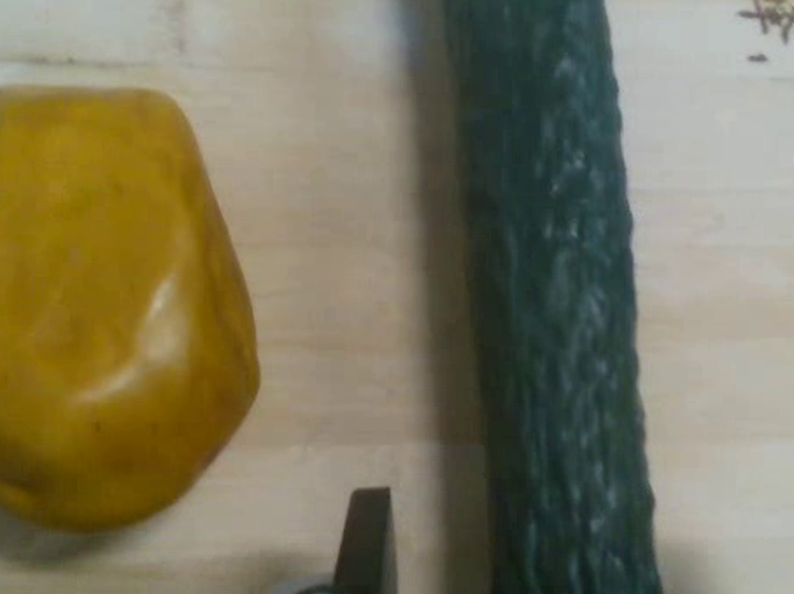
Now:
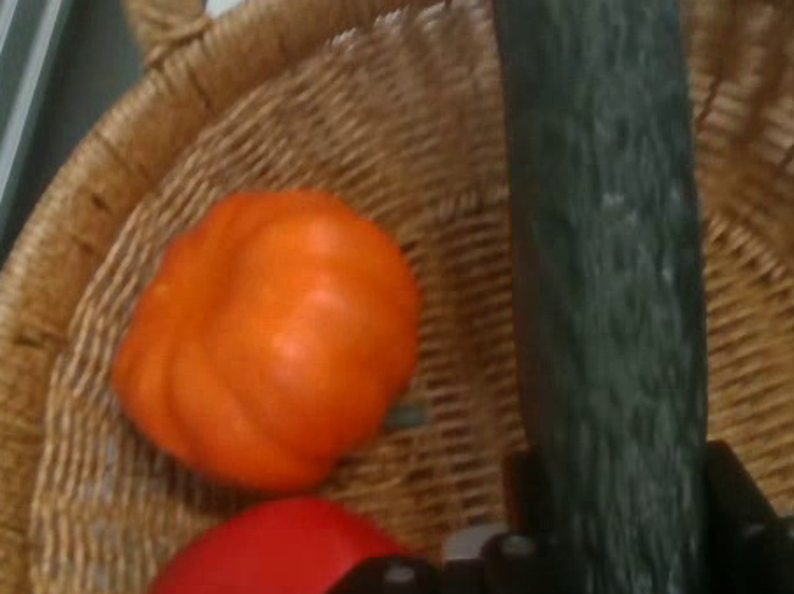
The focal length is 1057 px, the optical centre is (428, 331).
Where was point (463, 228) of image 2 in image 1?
out of view
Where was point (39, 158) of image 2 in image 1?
out of view
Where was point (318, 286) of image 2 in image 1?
out of view
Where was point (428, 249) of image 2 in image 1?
out of view
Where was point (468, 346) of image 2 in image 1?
out of view
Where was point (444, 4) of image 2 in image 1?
out of view
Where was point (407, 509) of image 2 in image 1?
out of view
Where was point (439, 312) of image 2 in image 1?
out of view
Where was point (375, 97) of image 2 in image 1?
out of view
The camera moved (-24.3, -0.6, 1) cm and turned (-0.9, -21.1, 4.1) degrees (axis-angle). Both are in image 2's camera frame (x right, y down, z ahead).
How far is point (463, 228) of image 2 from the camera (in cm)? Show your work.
In image 1: out of view, so can't triangulate
Depth: about 30.5 cm
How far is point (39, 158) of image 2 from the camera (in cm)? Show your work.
In image 1: out of view, so can't triangulate
Depth: about 36.0 cm
